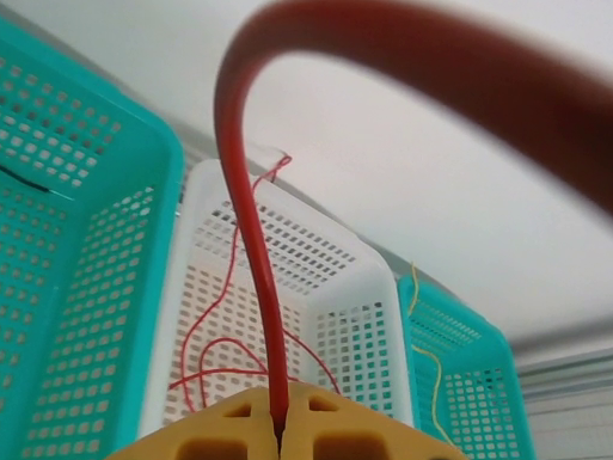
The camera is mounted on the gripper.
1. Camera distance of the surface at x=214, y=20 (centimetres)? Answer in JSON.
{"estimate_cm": 36.8}
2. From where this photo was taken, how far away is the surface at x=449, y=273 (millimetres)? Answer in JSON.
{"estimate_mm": 662}
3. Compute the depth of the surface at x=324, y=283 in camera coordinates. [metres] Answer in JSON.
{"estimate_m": 0.524}
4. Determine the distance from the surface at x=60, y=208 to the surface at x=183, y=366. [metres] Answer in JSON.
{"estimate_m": 0.167}
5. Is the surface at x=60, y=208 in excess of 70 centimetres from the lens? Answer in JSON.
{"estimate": false}
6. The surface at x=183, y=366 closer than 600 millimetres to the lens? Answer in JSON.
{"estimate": true}
